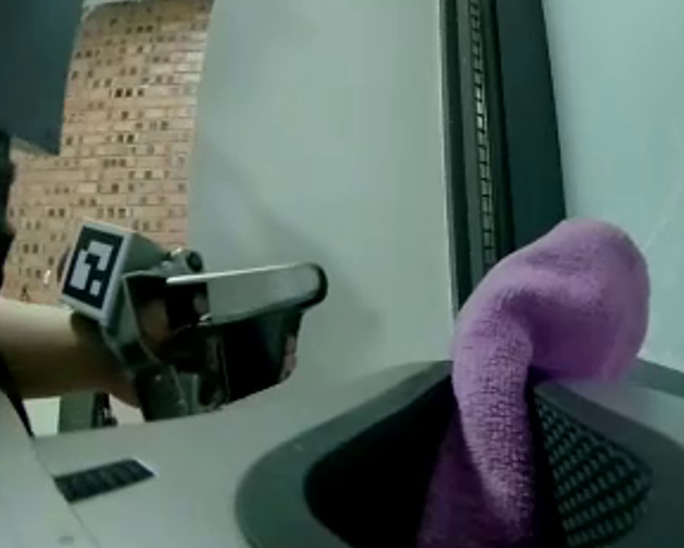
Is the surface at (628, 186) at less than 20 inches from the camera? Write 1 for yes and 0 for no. 1
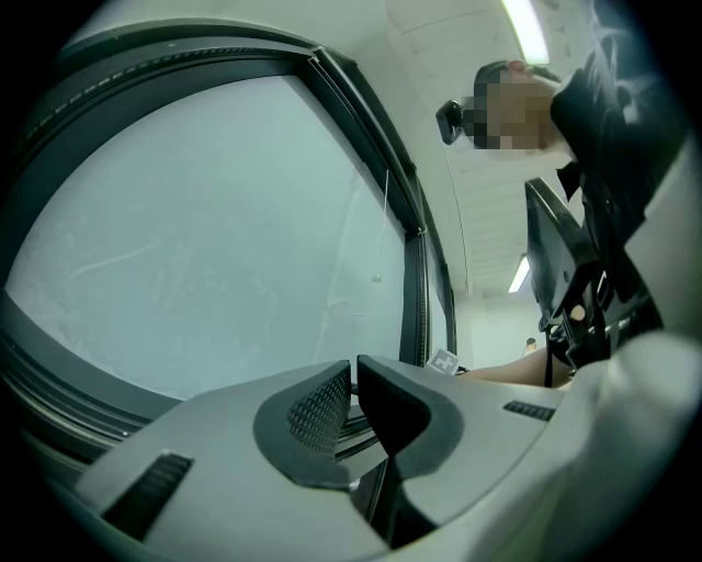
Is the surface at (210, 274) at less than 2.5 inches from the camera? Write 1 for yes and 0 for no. 0
